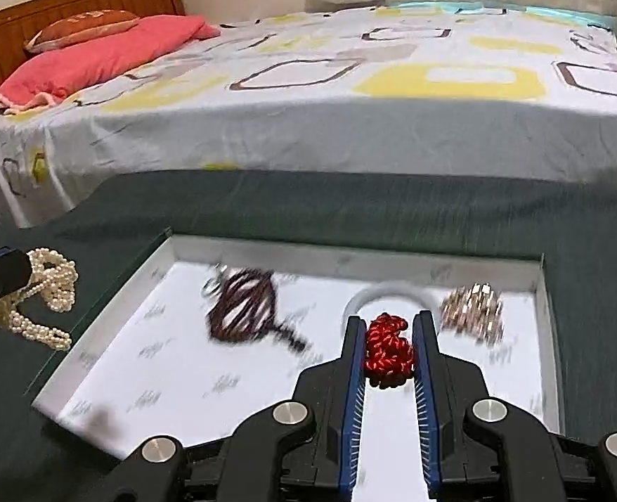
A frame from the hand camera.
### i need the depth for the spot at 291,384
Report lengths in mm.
I'd say 274 millimeters.

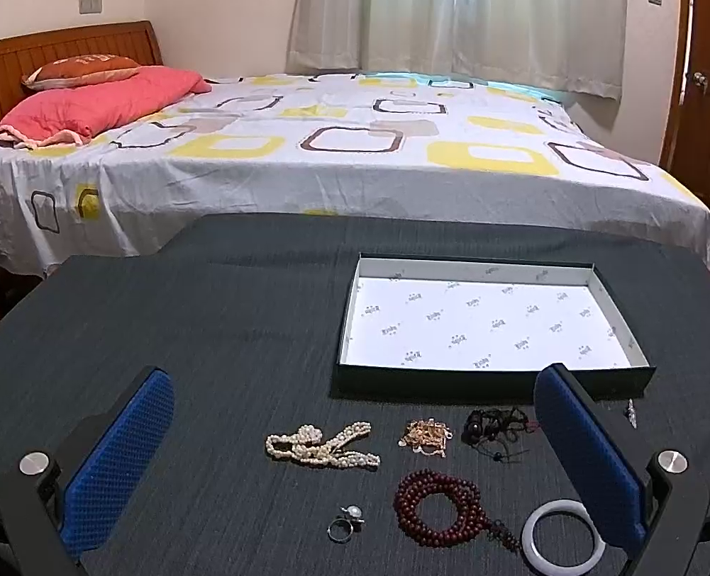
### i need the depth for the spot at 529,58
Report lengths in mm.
I'd say 1748 millimeters.

